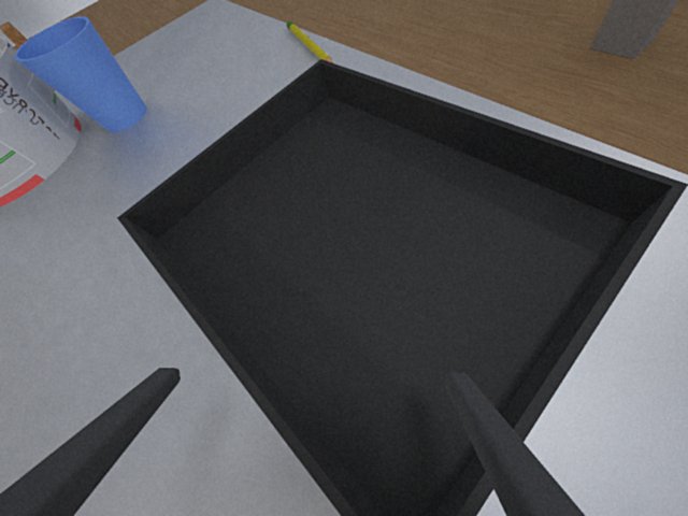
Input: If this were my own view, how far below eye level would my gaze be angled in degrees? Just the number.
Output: 59
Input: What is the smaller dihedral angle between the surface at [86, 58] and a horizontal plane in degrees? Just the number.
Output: 82
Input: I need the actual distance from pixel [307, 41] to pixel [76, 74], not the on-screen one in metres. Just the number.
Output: 0.238
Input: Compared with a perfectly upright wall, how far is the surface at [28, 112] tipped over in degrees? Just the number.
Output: 7
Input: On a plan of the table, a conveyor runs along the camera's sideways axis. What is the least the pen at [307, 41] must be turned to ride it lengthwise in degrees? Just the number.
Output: 63
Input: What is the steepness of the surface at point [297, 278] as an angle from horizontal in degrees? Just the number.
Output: 0
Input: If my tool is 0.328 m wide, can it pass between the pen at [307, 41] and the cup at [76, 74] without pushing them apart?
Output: No.
